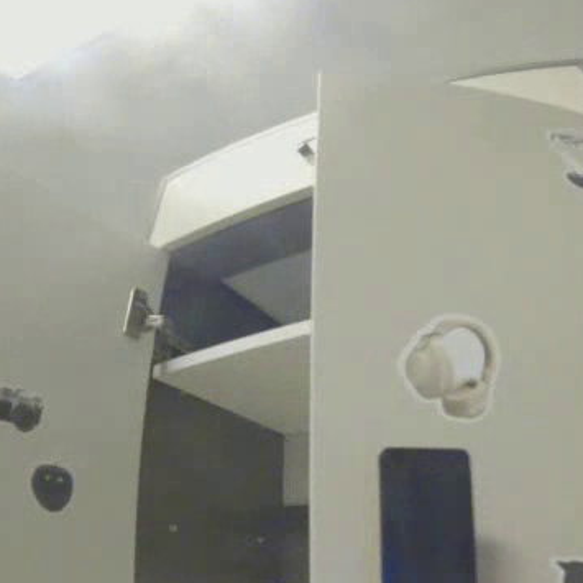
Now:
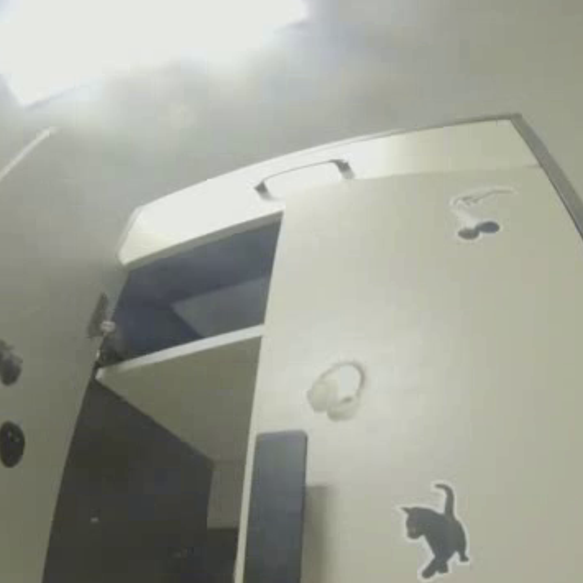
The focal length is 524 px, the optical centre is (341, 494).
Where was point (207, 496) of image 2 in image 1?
[280, 473]
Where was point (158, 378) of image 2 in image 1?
[218, 376]
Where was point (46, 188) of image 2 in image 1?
[56, 174]
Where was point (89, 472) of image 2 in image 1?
[161, 478]
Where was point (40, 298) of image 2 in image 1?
[74, 302]
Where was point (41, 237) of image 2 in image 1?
[62, 232]
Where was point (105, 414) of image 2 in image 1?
[172, 410]
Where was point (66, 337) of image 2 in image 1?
[112, 339]
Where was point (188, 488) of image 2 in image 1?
[260, 469]
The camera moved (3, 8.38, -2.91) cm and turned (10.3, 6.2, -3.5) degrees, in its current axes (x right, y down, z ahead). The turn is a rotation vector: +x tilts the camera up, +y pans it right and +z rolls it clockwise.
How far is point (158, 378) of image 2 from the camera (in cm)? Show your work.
Match in image 1: (218, 376)
Lens distortion: too large to triangulate
Estimated depth: about 53.9 cm
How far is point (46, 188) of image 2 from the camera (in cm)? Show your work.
Match in image 1: (56, 174)
Lens distortion: too large to triangulate
Estimated depth: about 41.6 cm
